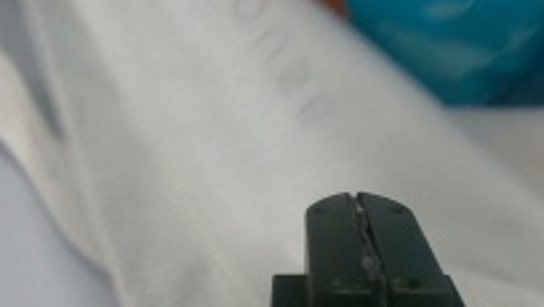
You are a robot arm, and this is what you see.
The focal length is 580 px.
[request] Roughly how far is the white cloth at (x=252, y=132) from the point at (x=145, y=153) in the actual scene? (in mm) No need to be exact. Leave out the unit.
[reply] 35
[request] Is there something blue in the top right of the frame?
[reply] Yes, there's a shiny blue object in that corner.
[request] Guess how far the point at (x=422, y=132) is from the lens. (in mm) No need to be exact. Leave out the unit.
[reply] 173
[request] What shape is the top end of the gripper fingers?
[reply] Rounded, with a thin split down it
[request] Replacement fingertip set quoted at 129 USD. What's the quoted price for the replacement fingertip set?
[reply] It's quoted at 129 USD.
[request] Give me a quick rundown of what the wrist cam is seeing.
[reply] A pale, off-white piece of fabric fills most of the view, with some faint grey lettering near the top. The dark gripper jaws are at the bottom, right of center, and look closed or nearly closed. There's a shiny blue object in the top right corner.
